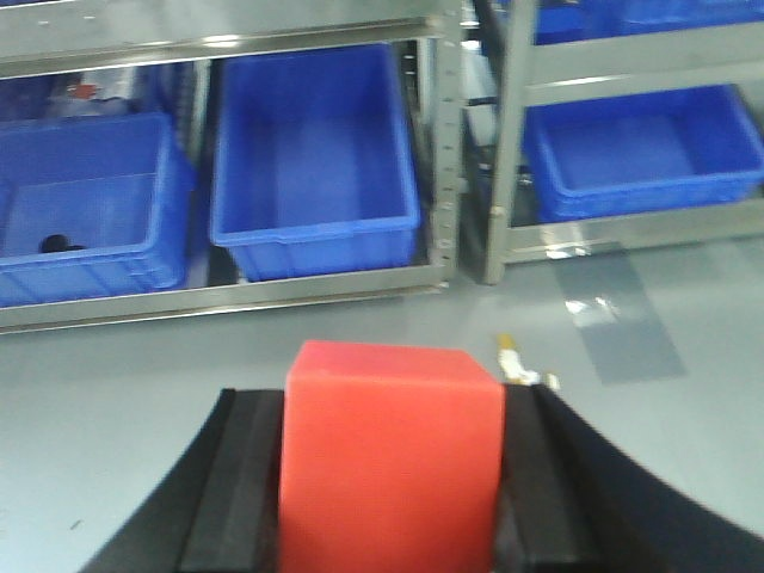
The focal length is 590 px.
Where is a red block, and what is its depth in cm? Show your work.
Pixel: (394, 429)
Edge pixels: (283, 455), (500, 470)
Size in pixels = sqrt((500 - 283)^2 + (470 - 455)^2) = 218 px
Actual size: about 3.5 cm
Depth = focal length * actual size / size in pixels = 590 * 3.5 / 218 = 9.5 cm
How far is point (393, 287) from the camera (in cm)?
123.1
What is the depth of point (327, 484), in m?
0.10
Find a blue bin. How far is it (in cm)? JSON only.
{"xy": [314, 197], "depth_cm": 132.3}
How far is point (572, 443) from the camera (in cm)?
9.3
